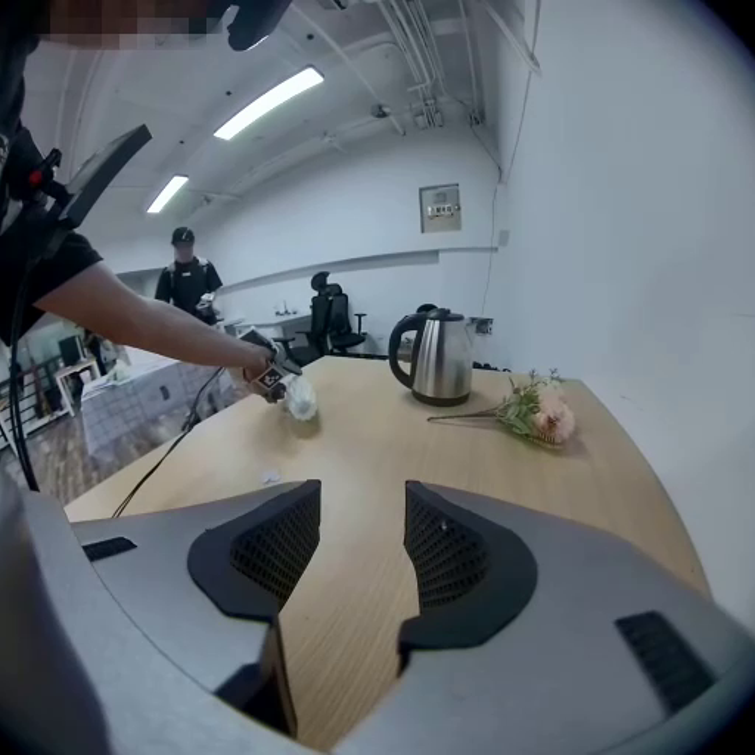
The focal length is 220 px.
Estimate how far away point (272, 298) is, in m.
3.739
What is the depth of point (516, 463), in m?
0.320
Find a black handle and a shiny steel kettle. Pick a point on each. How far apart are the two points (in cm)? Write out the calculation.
Black handle: pixel (415, 320), depth ≈ 51.9 cm
Shiny steel kettle: pixel (441, 357), depth ≈ 49.4 cm
Difference in the image plane ≈ 10.6 cm
Depth difference = 51.9 − 49.4 = 2.5 cm
Total distance = √(difference in the image plane² + depth difference²) = √(10.6² + 2.5²) = 10.9 cm
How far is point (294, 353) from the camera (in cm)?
215.5
